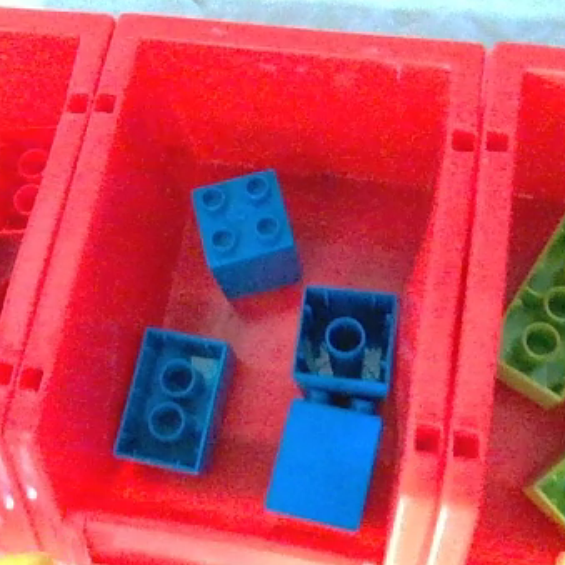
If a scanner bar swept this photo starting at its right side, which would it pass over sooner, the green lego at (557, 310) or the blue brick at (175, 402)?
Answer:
the green lego
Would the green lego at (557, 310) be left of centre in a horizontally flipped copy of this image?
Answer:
yes
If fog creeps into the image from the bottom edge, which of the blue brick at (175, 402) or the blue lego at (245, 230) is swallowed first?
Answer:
the blue brick
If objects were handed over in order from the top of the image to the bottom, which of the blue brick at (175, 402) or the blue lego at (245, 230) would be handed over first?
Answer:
the blue lego
